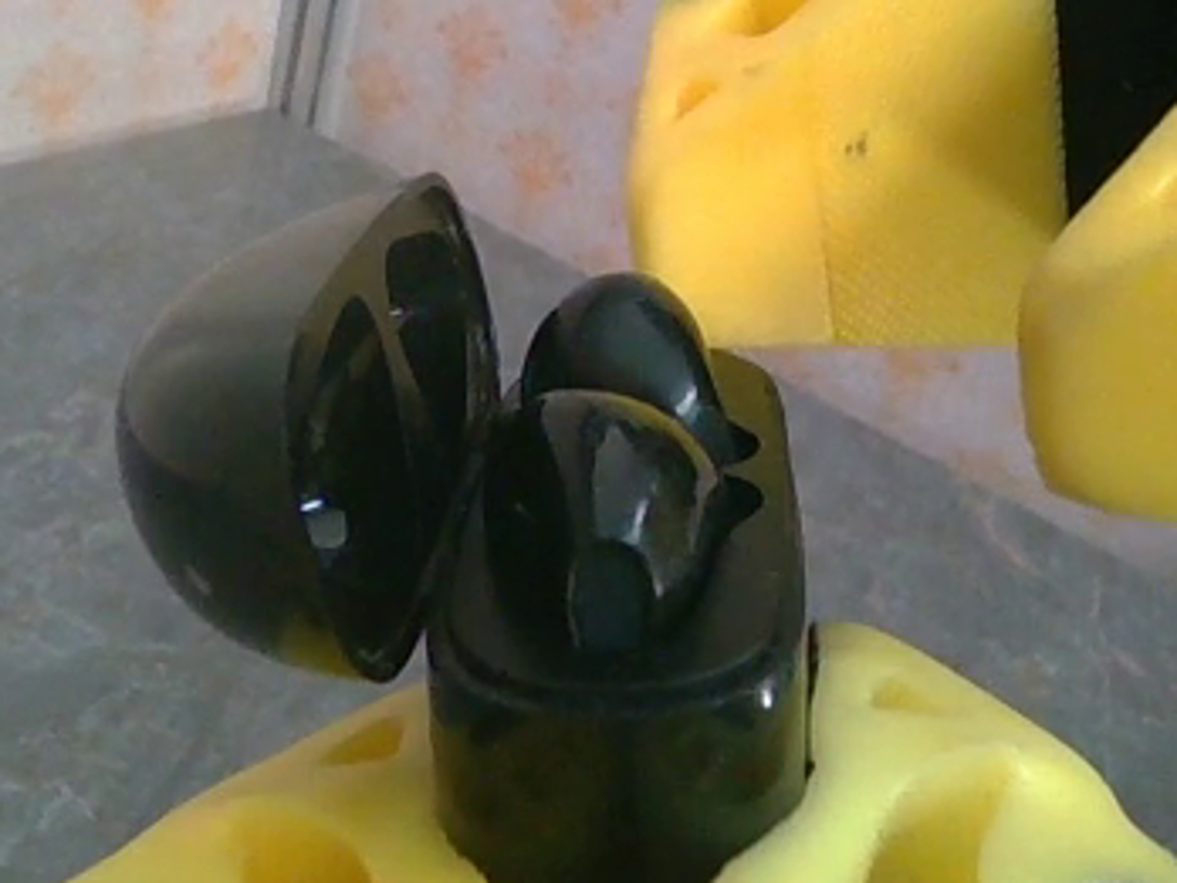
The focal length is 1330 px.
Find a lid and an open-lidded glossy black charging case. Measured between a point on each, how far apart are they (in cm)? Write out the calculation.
Lid: at (312, 394), depth ≈ 6.6 cm
Open-lidded glossy black charging case: at (583, 532), depth ≈ 6.5 cm
Difference across the image ≈ 1.5 cm
Depth difference = 6.6 − 6.5 = 0.1 cm
Straight-line distance = √(difference across the image² + depth difference²) = √(1.5² + 0.1²) = 1.5 cm
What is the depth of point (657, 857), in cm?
6.5
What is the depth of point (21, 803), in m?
0.413
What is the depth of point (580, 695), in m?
0.063
